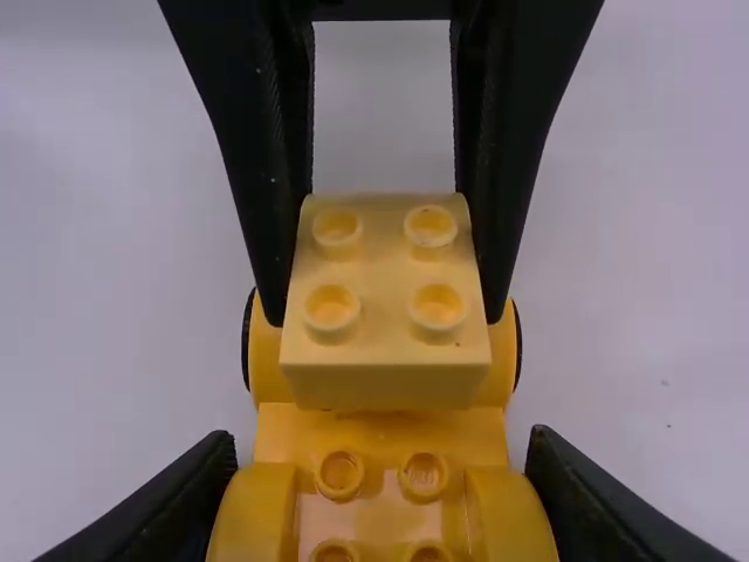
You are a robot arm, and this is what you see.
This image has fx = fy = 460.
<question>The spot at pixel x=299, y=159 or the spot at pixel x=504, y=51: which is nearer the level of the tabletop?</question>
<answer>the spot at pixel x=299, y=159</answer>
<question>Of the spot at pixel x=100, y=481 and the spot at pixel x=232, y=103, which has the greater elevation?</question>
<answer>the spot at pixel x=232, y=103</answer>
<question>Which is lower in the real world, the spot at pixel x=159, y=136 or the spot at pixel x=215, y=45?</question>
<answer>the spot at pixel x=159, y=136</answer>
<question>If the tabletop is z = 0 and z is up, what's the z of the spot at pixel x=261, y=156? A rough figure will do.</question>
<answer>7 cm</answer>
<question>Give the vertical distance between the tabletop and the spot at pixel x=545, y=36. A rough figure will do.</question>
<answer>8 cm</answer>
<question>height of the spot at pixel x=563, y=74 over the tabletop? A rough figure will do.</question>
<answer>8 cm</answer>
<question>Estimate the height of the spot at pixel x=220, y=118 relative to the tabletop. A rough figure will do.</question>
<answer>7 cm</answer>
